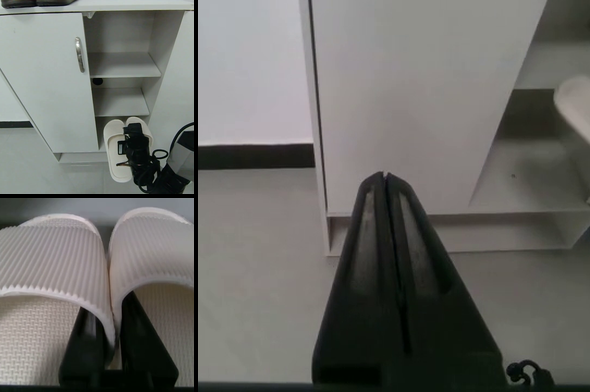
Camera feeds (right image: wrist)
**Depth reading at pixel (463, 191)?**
52.1 centimeters or so.

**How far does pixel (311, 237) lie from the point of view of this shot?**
About 63.3 centimeters.

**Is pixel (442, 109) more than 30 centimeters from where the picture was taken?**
yep

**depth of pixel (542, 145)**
Close to 63.6 centimeters.

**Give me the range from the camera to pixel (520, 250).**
Somewhere near 68.5 centimeters.

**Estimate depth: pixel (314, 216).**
Pixel (314, 216) sits about 66.0 centimeters away.

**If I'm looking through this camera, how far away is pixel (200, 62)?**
Estimated at 54.3 centimeters.

